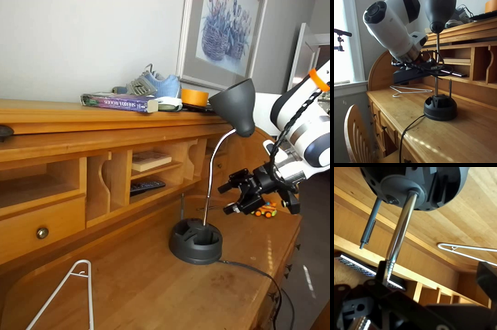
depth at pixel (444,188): 26.0 centimeters
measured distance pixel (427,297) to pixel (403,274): 12.5 centimeters
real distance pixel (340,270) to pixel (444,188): 33.3 centimeters
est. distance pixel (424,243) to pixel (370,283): 48.1 centimeters
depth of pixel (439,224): 45.4 centimeters
